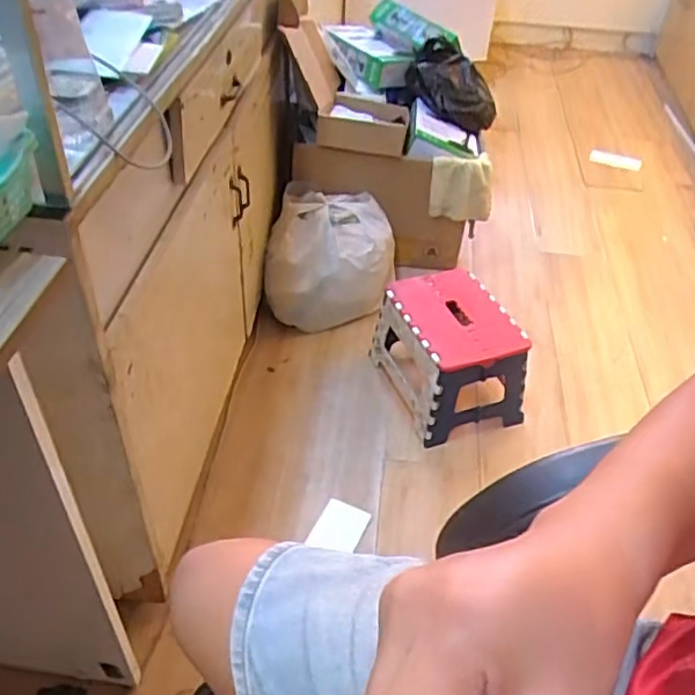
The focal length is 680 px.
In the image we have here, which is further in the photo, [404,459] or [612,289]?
[612,289]

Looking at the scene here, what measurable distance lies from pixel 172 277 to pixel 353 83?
917 mm

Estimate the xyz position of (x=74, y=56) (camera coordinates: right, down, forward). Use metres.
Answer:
(-0.298, -0.318, 0.742)

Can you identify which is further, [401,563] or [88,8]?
[88,8]

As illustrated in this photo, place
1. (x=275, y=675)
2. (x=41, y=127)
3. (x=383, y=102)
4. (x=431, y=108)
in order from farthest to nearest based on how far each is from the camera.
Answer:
(x=383, y=102) > (x=431, y=108) > (x=41, y=127) > (x=275, y=675)

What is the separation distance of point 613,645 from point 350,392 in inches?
48.67

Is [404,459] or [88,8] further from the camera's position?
[404,459]

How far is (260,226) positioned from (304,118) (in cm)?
59.1

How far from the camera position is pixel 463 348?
4.256 ft

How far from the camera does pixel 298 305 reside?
1583 millimetres

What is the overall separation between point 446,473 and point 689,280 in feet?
3.298

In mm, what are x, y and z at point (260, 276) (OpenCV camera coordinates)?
(-195, -159, 1516)

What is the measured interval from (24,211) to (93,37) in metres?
0.566

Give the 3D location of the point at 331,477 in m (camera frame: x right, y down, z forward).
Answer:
(-0.031, 0.256, 1.334)

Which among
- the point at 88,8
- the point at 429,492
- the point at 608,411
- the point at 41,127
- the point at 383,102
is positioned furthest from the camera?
the point at 383,102

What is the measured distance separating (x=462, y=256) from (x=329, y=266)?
425 mm

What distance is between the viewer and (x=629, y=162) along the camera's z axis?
231.6cm

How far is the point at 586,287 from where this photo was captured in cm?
187.5

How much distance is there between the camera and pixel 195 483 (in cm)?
123.9

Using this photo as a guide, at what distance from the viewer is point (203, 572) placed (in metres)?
0.580

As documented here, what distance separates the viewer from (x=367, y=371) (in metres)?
1.557

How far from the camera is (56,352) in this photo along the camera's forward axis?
70.2 centimetres

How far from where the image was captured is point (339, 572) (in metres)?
0.531
